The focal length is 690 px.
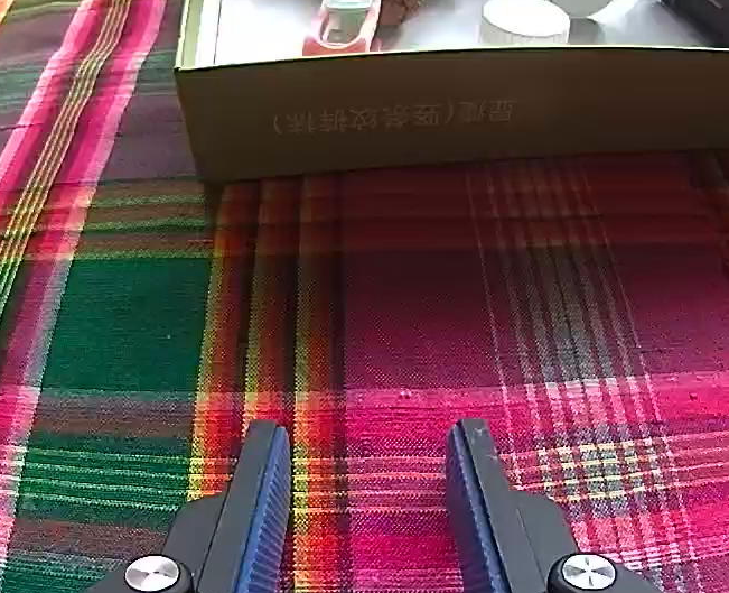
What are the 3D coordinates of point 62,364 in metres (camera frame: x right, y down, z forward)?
(-0.068, 0.016, 0.144)

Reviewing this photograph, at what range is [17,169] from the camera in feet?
0.606

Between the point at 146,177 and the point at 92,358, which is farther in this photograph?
the point at 146,177

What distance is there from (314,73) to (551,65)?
56 mm

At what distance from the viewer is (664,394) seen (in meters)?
0.137

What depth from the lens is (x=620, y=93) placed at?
16.2 centimetres

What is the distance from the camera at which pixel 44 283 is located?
158mm

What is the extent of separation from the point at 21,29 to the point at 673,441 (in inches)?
10.38

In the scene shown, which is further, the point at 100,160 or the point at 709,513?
the point at 100,160

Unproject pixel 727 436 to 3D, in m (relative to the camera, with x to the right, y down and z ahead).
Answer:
(0.077, 0.030, 0.130)

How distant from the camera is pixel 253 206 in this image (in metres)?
0.171

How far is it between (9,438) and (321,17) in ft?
0.452

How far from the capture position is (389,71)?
15.1cm

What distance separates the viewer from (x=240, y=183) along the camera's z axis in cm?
17.6

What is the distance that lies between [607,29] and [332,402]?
0.556 feet

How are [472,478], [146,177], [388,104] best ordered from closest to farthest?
1. [472,478]
2. [388,104]
3. [146,177]

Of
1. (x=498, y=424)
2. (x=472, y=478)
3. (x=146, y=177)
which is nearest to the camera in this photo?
(x=472, y=478)

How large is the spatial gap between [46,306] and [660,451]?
0.142 metres

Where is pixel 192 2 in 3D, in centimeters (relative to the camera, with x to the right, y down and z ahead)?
(-4.7, -7.9, 17.2)

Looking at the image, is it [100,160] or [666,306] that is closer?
[666,306]

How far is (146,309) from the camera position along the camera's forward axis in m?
0.153

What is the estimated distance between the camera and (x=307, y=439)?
0.133 meters

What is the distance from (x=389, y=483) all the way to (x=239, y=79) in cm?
9.3
